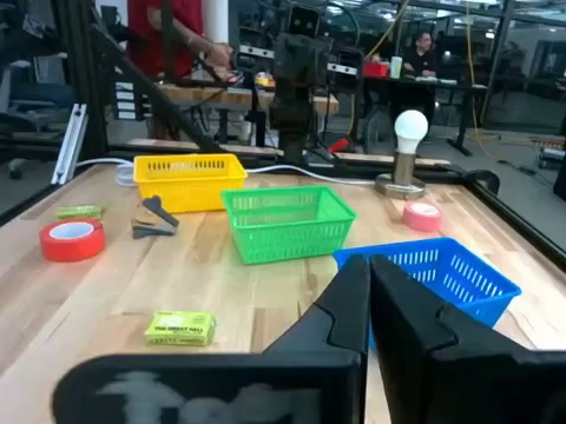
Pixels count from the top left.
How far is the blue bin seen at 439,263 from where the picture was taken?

approximately 0.446 metres

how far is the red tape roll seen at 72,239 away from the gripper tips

approximately 0.435 metres

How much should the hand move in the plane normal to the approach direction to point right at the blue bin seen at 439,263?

0.104 metres right; 0.157 metres down

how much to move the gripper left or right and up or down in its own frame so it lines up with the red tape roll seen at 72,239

0.305 metres left; 0.121 metres down

